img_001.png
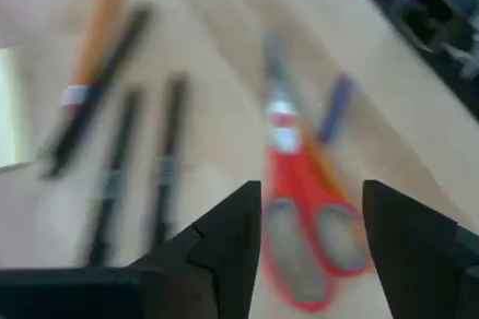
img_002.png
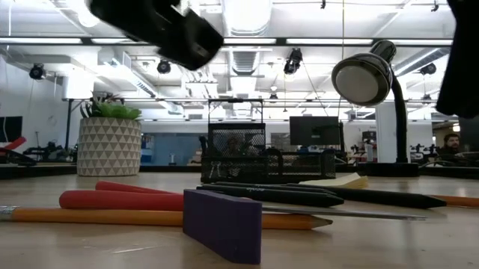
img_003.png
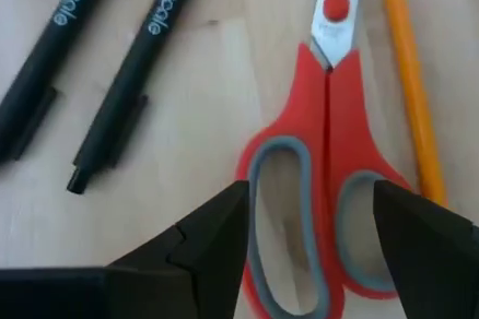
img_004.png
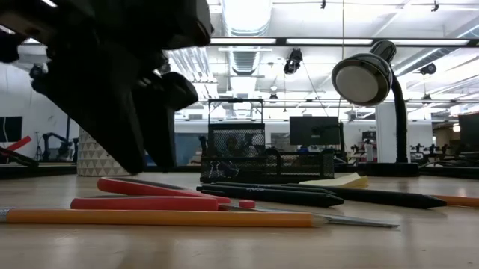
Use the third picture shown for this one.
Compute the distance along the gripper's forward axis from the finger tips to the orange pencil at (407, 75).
0.040 metres.
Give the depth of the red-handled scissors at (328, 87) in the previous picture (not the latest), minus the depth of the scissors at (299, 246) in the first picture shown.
-0.088 metres.
